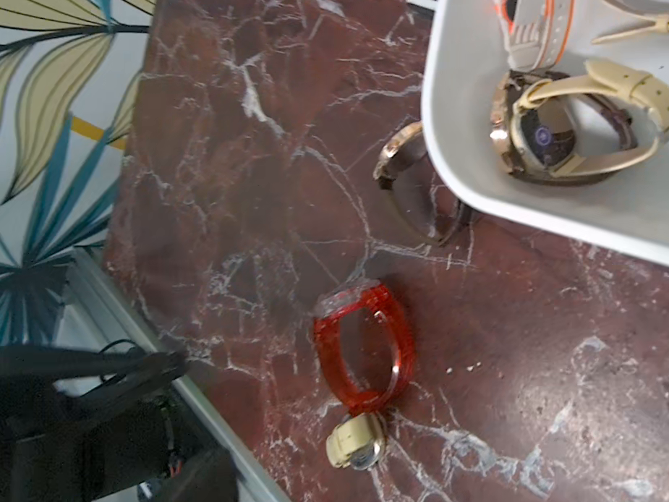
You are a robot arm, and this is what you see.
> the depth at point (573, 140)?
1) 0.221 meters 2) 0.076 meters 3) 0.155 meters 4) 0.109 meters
1
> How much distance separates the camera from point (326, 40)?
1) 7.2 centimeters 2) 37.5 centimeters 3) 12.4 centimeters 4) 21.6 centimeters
2
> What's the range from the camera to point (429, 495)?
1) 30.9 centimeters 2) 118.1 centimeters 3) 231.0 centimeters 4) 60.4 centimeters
1
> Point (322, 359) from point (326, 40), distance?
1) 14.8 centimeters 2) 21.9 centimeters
2
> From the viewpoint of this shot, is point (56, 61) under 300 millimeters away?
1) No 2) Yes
1
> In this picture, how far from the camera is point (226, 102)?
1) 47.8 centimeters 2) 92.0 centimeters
1
